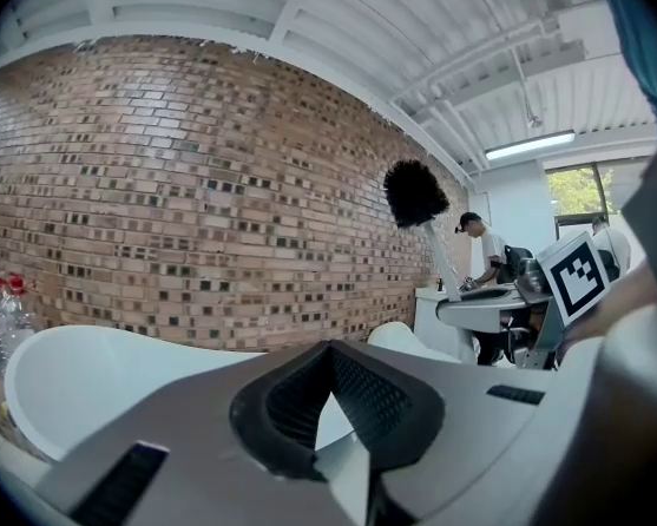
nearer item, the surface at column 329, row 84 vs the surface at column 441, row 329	surface at column 329, row 84
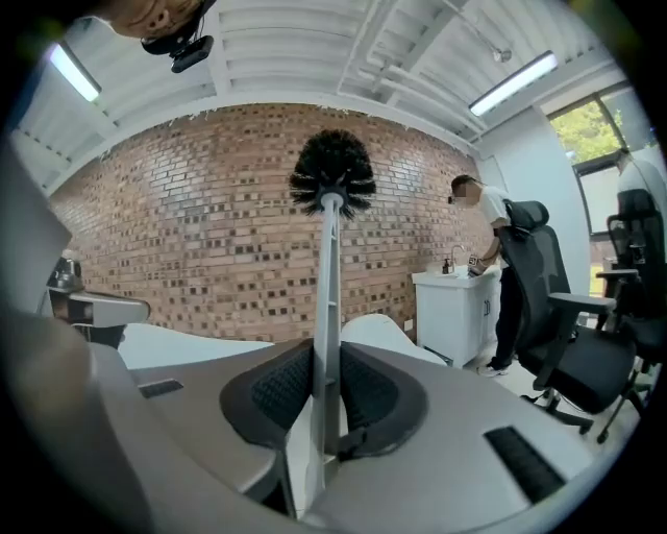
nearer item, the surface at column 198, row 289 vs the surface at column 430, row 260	surface at column 198, row 289
